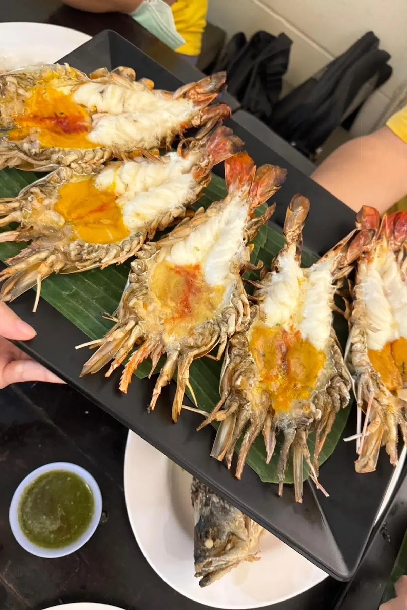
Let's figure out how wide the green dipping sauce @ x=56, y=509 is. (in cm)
6.4 cm
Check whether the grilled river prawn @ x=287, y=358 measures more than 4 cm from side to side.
yes
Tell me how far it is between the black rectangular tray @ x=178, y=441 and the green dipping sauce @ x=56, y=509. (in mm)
128 mm
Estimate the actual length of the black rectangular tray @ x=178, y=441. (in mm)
413 mm
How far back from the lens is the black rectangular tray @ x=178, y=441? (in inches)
14.6 in
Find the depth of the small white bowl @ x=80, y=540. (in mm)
418 mm
